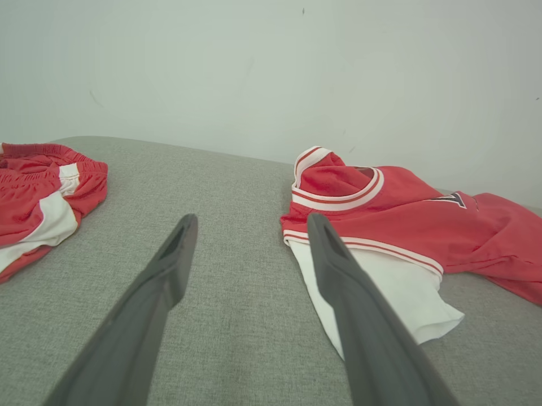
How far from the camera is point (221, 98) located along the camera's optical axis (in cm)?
57.2

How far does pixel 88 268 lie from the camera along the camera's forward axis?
206mm

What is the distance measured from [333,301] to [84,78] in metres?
0.664

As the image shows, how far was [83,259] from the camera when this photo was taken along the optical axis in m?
0.211

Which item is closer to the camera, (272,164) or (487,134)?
(272,164)

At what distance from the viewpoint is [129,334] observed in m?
0.058

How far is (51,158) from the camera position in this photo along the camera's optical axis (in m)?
0.304

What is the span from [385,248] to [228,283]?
0.156 meters

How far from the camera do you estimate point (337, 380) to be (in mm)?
181

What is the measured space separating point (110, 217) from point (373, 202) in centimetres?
27.9

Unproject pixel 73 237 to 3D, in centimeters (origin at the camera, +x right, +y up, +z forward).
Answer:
(-17.9, -3.1, 22.7)

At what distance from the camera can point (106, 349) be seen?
0.054 metres

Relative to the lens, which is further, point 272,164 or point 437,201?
point 272,164

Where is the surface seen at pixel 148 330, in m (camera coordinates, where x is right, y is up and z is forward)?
(-0.030, -0.031, 0.062)

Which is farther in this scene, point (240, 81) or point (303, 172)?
point (240, 81)

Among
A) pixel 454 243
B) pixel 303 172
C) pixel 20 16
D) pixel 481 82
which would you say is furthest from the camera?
pixel 481 82

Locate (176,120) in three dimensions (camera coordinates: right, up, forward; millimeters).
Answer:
(-207, 183, 585)

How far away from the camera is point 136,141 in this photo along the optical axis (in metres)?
0.455

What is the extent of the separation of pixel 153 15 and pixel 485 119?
740 mm

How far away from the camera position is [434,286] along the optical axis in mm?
241

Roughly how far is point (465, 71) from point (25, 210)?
776 mm

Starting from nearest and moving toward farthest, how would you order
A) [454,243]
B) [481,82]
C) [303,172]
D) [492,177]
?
[454,243], [303,172], [481,82], [492,177]

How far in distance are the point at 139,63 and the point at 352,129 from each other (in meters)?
0.470
